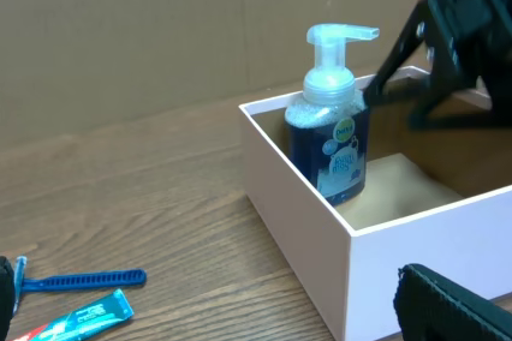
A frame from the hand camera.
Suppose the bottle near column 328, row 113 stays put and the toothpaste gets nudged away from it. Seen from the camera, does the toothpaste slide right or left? left
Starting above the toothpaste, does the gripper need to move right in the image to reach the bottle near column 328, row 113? yes
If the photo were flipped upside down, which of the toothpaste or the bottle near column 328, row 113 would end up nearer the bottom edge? the bottle
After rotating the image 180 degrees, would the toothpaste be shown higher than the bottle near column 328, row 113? yes
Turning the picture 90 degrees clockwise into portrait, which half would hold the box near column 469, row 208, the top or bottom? bottom
